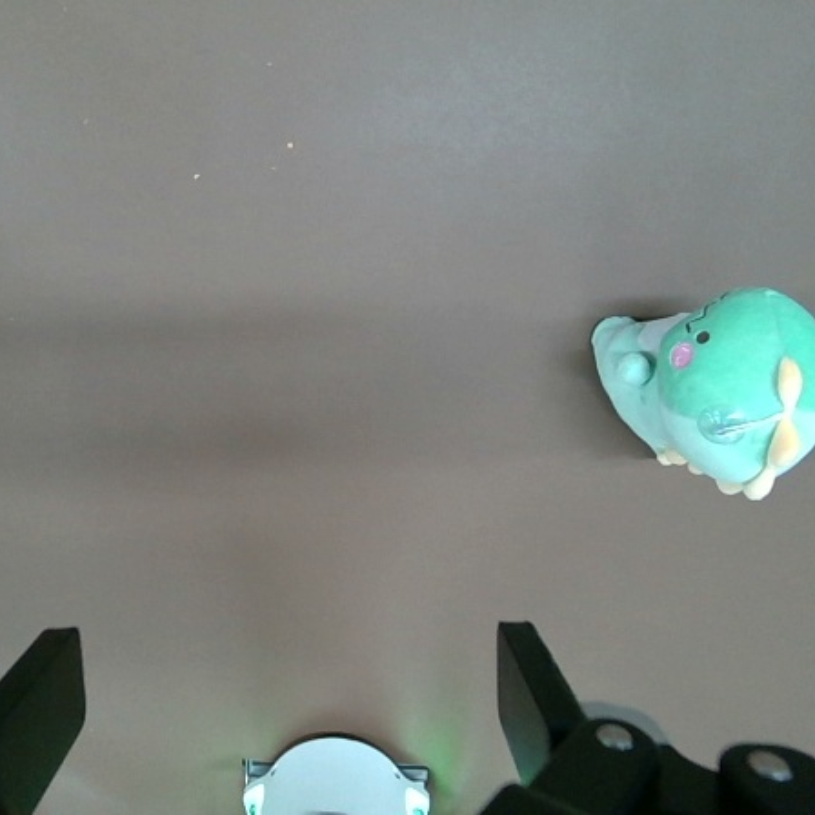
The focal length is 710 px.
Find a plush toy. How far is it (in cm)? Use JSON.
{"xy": [726, 386], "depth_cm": 42.3}
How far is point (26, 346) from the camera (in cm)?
61.7
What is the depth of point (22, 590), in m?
0.681
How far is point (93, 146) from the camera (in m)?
0.571
